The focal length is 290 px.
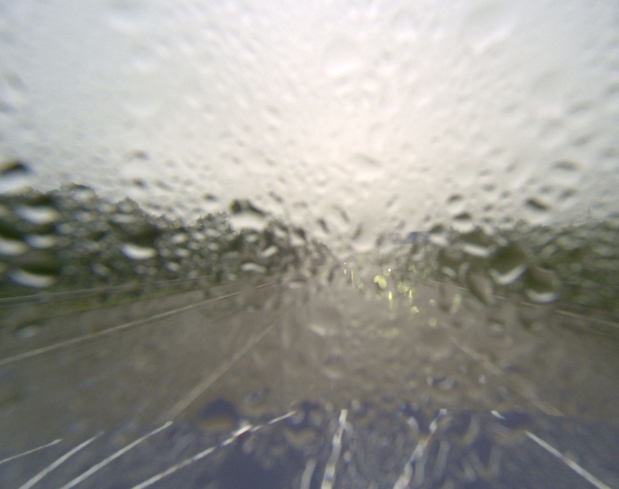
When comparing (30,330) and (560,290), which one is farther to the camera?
(30,330)

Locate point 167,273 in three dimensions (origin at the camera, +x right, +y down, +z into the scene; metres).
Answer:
(-22.93, 5.04, 51.61)

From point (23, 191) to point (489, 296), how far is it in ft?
323

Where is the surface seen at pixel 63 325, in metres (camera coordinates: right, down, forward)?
(-7.10, 2.42, 9.41)

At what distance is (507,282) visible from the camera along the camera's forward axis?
432 inches

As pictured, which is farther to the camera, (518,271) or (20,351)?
(518,271)

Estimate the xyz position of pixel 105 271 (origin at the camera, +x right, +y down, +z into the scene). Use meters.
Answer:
(-28.83, 4.09, 45.98)

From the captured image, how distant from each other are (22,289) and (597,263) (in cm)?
5033

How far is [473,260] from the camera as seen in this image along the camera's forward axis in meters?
17.9

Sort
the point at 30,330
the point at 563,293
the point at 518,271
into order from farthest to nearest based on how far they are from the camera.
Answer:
1. the point at 518,271
2. the point at 30,330
3. the point at 563,293

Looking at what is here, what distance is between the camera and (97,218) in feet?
144

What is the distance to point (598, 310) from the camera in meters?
6.58

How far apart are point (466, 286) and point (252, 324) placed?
12.1 m

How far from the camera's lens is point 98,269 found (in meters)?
45.1

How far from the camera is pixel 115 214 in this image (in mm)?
48805

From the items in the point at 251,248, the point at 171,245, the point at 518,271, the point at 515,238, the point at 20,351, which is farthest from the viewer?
the point at 515,238

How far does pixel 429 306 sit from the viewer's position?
9.22 m

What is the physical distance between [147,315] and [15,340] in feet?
10.4

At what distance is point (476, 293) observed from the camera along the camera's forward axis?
1196cm

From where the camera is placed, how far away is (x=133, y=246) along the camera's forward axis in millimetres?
49615

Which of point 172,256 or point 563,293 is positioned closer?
point 563,293

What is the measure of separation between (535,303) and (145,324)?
1216cm

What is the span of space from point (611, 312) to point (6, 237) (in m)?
41.2
